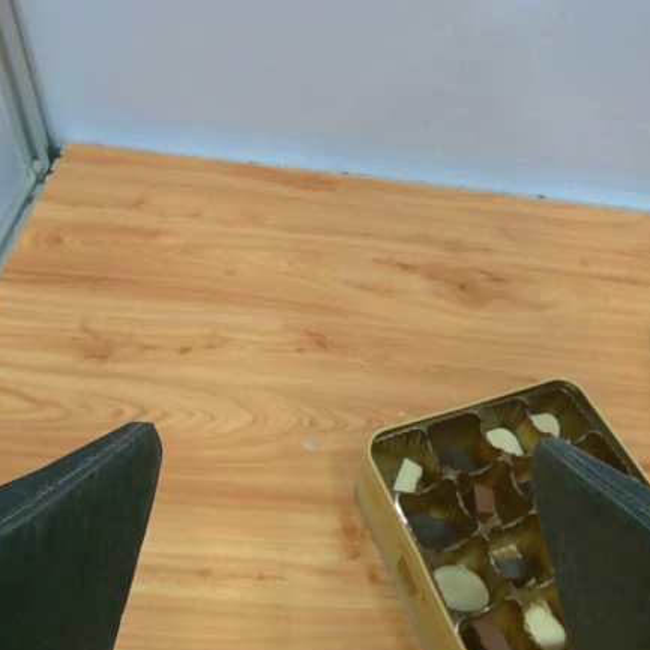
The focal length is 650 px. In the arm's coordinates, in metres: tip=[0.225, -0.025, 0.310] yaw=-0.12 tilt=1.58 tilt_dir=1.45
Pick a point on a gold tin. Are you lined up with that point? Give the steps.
Gold tin: pixel (445, 443)
Where the gripper would land if lowered straight down: below the image
Offset right in the image ≈ 0.097 m
Offset up in the image ≈ 0.184 m
Image right, in the arm's axes = (cos(yaw), sin(yaw)) = (cos(-0.12), sin(-0.12)) = (0.993, -0.120)
Image up, in the arm's axes = (-sin(yaw), cos(yaw)) = (0.120, 0.993)
Move = offset right × image right + offset up × image up = 0.097 × (0.993, -0.120) + 0.184 × (0.120, 0.993) = (0.118, 0.171) m
Target = tip + move = (0.225, -0.025) + (0.118, 0.171) = (0.343, 0.146) m
Distance to move = √(0.118² + 0.171²) = 0.208 m
Lined up (within 0.02 m)? 0.208 ≥ 0.02, so no
